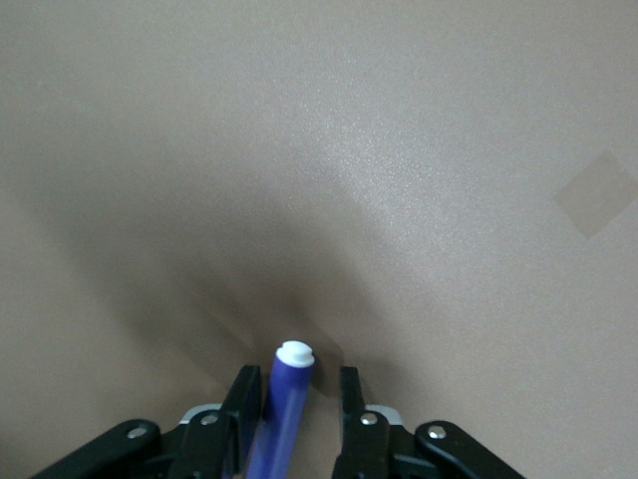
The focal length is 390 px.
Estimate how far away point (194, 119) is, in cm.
14.8
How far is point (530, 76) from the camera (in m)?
0.147
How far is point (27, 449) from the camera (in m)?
0.160
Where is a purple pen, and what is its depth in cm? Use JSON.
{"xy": [284, 400], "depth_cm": 14.3}
